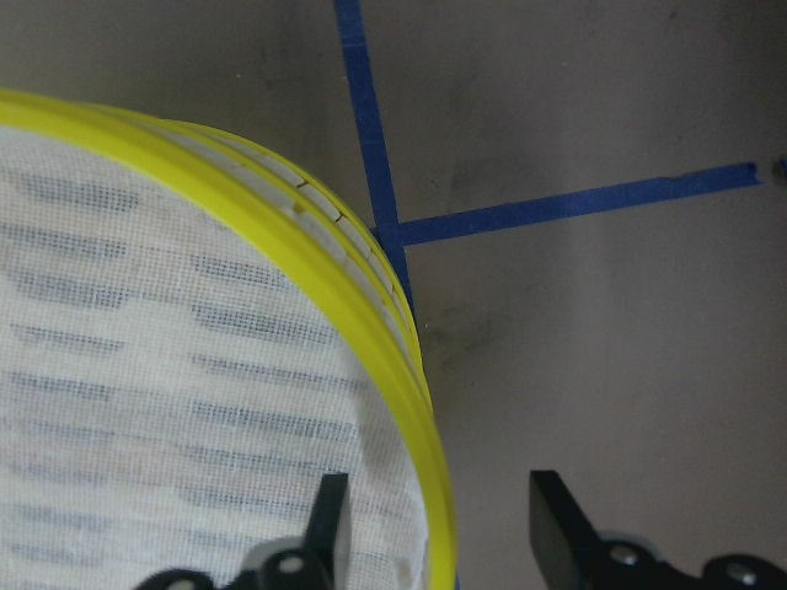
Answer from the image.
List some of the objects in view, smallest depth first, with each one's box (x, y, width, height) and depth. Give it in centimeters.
yellow and white basket: [0, 91, 456, 499]; 15.8 cm
blue tape: [334, 0, 78, 307]; 23.0 cm
blue tape: [400, 163, 361, 82]; 23.9 cm

